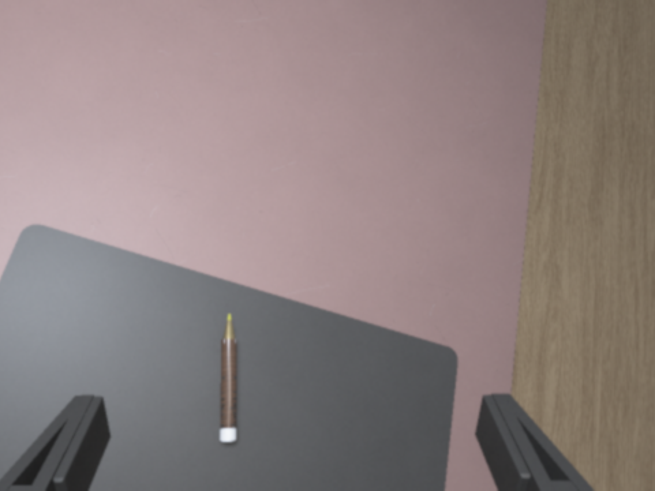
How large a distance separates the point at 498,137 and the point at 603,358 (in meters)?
0.991

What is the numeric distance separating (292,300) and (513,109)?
32.2cm

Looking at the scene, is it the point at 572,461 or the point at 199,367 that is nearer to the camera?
the point at 199,367

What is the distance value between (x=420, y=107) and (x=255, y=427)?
12.85 inches

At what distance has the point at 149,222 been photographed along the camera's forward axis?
382 mm

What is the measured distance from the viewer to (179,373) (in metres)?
0.360

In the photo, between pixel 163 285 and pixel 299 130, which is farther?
pixel 299 130

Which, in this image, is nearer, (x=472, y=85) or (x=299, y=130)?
(x=299, y=130)

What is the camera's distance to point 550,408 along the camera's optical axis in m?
1.208

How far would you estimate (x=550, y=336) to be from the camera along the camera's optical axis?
1.265m

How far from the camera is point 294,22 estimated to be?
482 mm

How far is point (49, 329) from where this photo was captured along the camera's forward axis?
33.7 centimetres

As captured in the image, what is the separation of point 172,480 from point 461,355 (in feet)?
0.811

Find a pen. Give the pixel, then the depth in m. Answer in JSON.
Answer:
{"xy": [228, 383], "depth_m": 0.359}

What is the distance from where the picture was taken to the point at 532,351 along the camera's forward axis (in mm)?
1234

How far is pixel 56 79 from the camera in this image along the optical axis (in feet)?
1.263

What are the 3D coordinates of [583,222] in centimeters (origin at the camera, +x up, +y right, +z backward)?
(5.9, 66.6, -141.1)

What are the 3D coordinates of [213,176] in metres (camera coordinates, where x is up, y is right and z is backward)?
(0.054, -0.089, -0.411)
